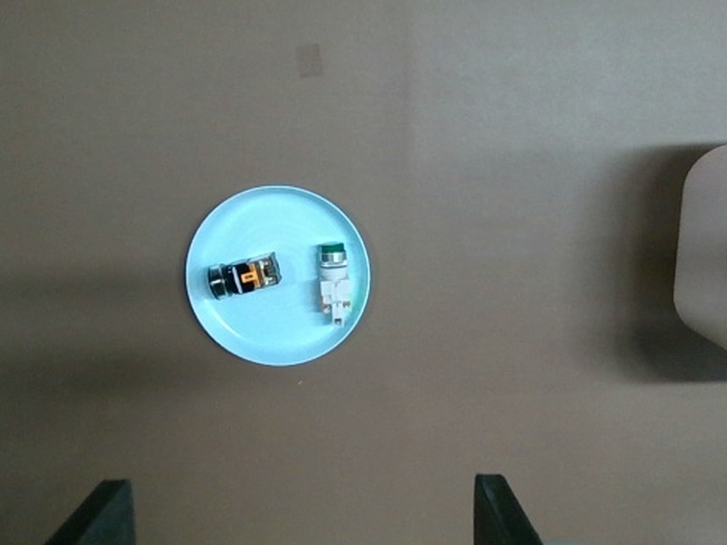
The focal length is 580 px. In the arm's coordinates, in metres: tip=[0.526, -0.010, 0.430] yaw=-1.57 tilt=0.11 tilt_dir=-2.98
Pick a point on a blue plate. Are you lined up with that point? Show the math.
Blue plate: pixel (267, 334)
Where the gripper would land: (326, 253)
Gap right in the picture: about -0.064 m
Gap up in the picture: about -0.088 m
Picture right, in the arm's axes = (cos(yaw), sin(yaw)) = (cos(-1.57), sin(-1.57)) = (0.001, -1.000)
Picture up, in the arm's axes = (-sin(yaw), cos(yaw)) = (1.000, 0.001)
Move = gap right * picture right + gap up * picture up = -0.064 * (0.001, -1.000) + (-0.088) * (1.000, 0.001) = (-0.088, 0.064) m
Goal = tip + move = (0.526, -0.010) + (-0.088, 0.064) = (0.438, 0.054) m
Length of the move = sqrt((-0.088)^2 + 0.064^2) = 0.109 m
Lined up (within 0.02 m)? 0.109 >= 0.02, so no
